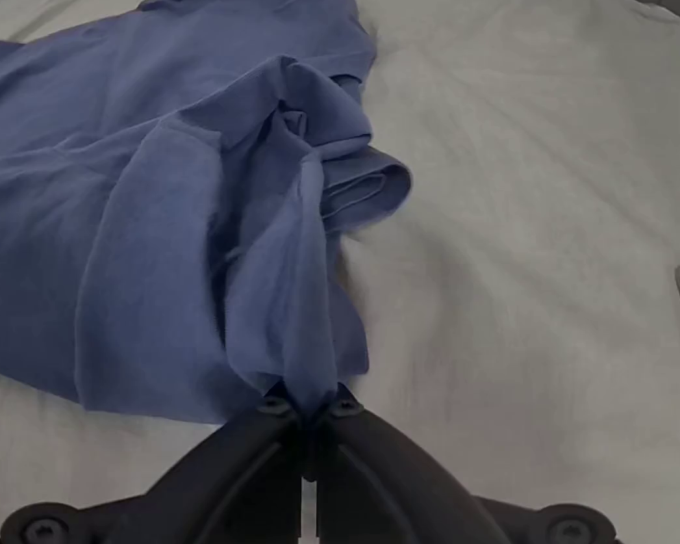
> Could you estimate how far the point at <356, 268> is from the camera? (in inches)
About 5.8 in.
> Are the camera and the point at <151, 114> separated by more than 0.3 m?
No.
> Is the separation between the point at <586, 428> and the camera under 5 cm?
No.
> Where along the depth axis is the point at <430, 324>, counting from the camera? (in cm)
About 13.8 cm.
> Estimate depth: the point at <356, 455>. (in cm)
About 7.7 cm.
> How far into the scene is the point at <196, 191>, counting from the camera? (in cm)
About 12.9 cm.
